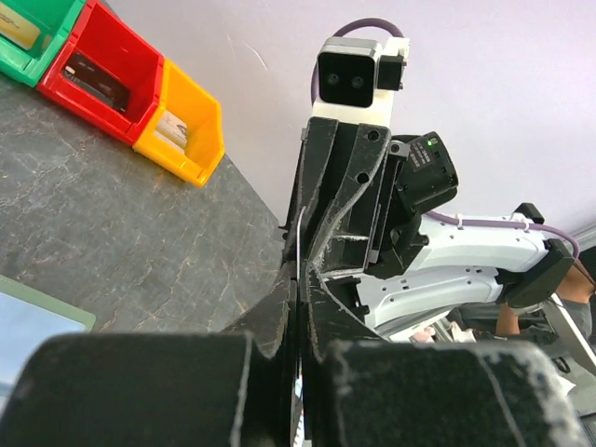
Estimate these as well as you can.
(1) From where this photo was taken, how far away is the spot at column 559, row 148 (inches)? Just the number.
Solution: 27.4
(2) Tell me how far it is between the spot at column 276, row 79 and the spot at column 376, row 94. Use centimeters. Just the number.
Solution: 50.5
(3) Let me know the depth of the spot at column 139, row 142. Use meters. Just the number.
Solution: 0.497
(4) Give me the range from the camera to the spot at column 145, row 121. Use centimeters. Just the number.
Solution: 49.2
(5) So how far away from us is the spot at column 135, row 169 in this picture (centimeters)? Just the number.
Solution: 51.5
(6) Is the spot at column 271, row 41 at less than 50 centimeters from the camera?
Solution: No
